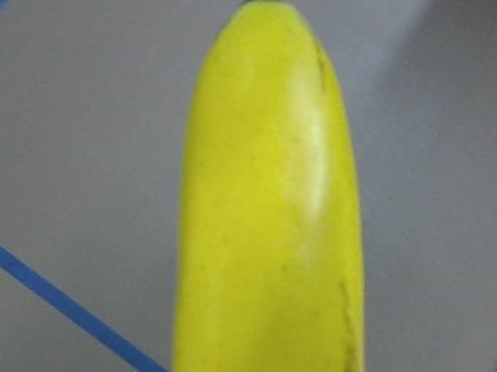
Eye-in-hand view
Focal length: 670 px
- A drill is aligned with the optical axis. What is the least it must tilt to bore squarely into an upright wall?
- 68 degrees.
